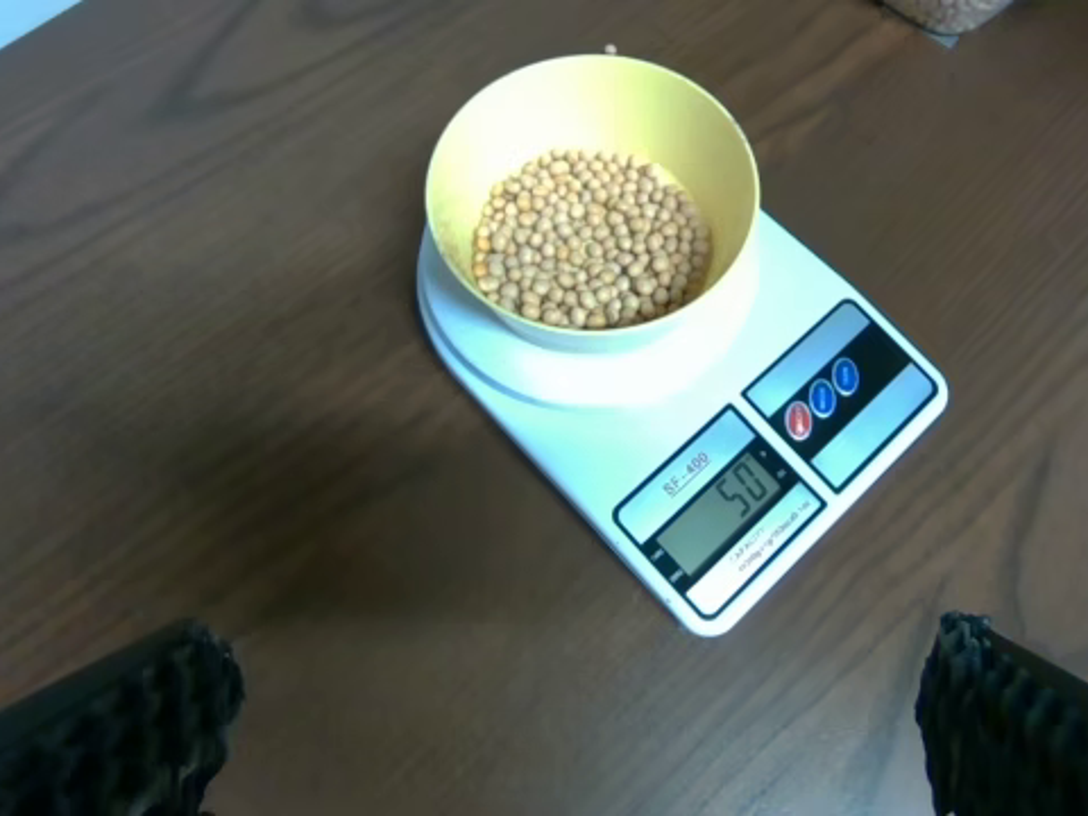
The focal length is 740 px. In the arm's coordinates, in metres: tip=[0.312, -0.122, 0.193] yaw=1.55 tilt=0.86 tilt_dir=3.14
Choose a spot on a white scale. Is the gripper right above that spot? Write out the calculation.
White scale: at (710, 438)
Spot straight below the gripper: (588, 705)
Error right in the picture ≈ 0.047 m
Error up in the picture ≈ 0.098 m
Picture right, in the arm's axes = (cos(yaw), sin(yaw)) = (cos(1.55), sin(1.55)) = (0.021, 1.000)
Picture up, in the arm's axes = (-sin(yaw), cos(yaw)) = (-1.000, 0.021)
Move = error right * picture right + error up * picture up = 0.047 * (0.021, 1.000) + 0.098 * (-1.000, 0.021) = (-0.097, 0.049) m
New position = tip + move = (0.312, -0.122) + (-0.097, 0.049) = (0.215, -0.073) m
Length of the move = sqrt((-0.097)^2 + 0.049^2) = 0.109 m
Lined up (within 0.02 m)? 0.109 >= 0.02, so no
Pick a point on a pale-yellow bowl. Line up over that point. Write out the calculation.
Pale-yellow bowl: at (590, 103)
Spot straight below the gripper: (588, 705)
Error right in the picture ≈ -0.001 m
Error up in the picture ≈ 0.224 m
Picture right, in the arm's axes = (cos(yaw), sin(yaw)) = (cos(1.55), sin(1.55)) = (0.021, 1.000)
Picture up, in the arm's axes = (-sin(yaw), cos(yaw)) = (-1.000, 0.021)
Move = error right * picture right + error up * picture up = -0.001 * (0.021, 1.000) + 0.224 * (-1.000, 0.021) = (-0.224, 0.004) m
New position = tip + move = (0.312, -0.122) + (-0.224, 0.004) = (0.088, -0.118) m
Length of the move = sqrt((-0.224)^2 + 0.004^2) = 0.224 m
Lined up before moving (within 0.02 m)? 0.224 >= 0.02, so no
